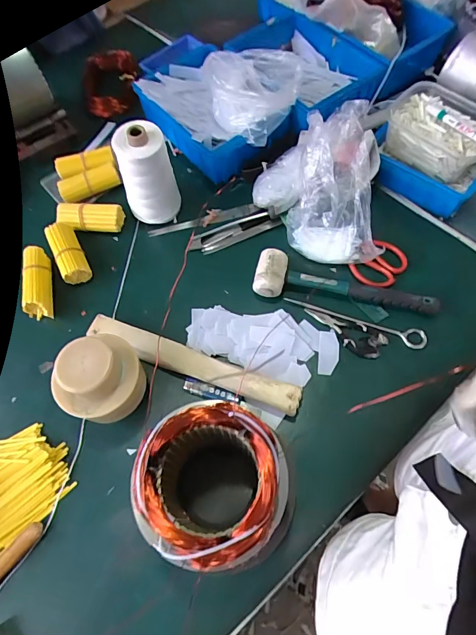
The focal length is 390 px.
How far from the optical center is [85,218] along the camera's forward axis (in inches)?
26.30

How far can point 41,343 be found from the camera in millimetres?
608

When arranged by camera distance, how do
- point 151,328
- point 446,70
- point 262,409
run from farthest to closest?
1. point 446,70
2. point 151,328
3. point 262,409

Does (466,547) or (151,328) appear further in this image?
(151,328)

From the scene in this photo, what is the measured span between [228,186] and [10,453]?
56.0cm

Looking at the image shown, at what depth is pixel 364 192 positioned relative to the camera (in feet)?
1.99

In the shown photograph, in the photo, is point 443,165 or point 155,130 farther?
point 443,165

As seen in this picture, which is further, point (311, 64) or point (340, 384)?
point (311, 64)

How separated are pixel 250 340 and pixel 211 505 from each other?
0.758 feet

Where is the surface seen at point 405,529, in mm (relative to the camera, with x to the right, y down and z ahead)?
(177, 224, 410)

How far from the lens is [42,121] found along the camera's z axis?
772mm

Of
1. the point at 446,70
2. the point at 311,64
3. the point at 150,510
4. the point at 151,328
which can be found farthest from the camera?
the point at 311,64

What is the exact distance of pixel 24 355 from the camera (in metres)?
0.60

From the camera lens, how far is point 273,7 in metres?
0.81

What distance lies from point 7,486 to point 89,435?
116mm

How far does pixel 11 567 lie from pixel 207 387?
12.52 inches

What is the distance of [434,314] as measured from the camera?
23.30 inches

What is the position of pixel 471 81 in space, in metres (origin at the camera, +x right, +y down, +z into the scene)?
(0.419, -0.424, 0.697)

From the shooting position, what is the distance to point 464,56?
2.271 ft

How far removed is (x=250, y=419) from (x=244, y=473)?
0.15m

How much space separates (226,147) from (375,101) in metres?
0.37

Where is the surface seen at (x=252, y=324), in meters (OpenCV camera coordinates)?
(0.023, 0.011, 0.600)

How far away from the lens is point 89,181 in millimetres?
705
